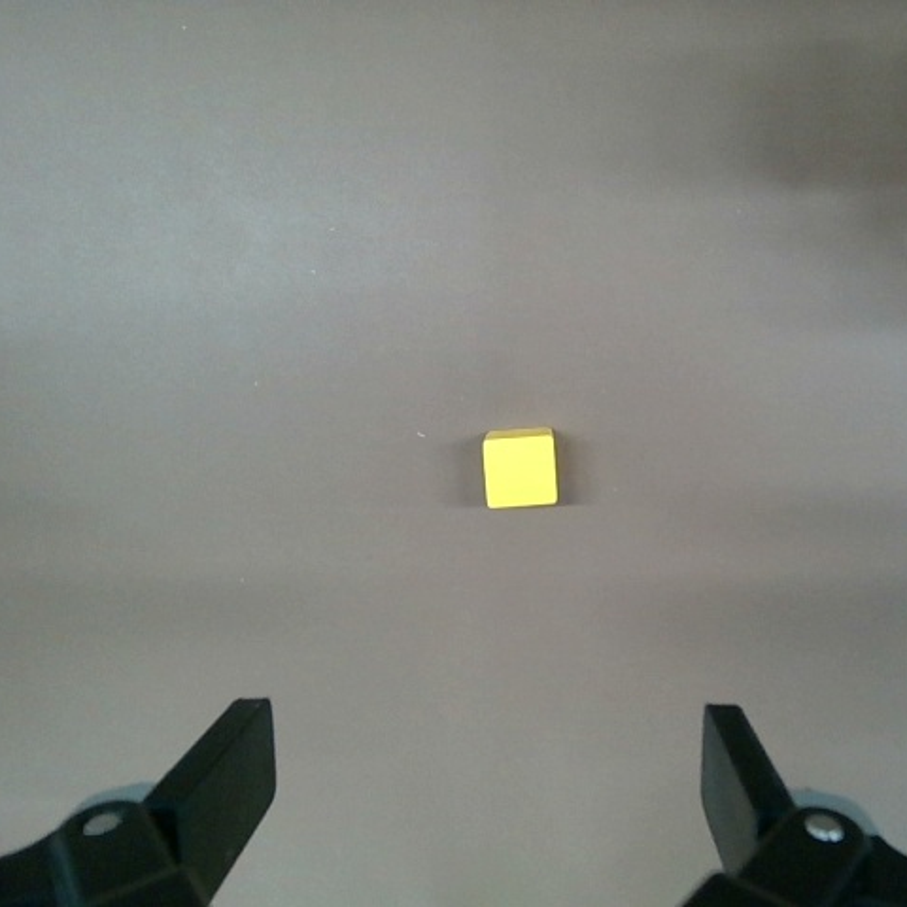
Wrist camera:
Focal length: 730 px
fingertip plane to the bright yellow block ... 0.354 metres
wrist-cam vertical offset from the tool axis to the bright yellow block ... up: 0.020 metres
